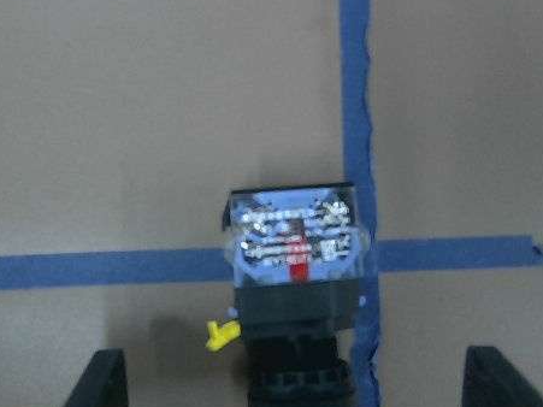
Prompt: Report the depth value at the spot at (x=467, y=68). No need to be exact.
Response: 180 millimeters

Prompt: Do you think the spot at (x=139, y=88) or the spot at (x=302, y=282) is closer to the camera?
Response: the spot at (x=302, y=282)

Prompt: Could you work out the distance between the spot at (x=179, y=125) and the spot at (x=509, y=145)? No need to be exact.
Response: 103 millimeters

